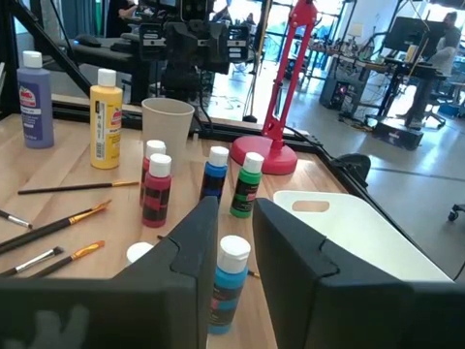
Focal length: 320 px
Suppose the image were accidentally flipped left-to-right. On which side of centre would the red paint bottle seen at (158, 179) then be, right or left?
right
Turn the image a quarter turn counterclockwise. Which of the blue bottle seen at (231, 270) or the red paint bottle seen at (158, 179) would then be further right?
the blue bottle
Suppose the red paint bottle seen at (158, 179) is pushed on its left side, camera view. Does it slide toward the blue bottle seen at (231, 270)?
yes
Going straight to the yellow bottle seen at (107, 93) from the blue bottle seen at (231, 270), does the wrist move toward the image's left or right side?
left
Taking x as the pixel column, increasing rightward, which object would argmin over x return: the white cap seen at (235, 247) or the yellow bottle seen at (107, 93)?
the yellow bottle
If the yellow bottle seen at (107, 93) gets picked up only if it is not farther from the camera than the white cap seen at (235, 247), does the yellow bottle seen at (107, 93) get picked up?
no
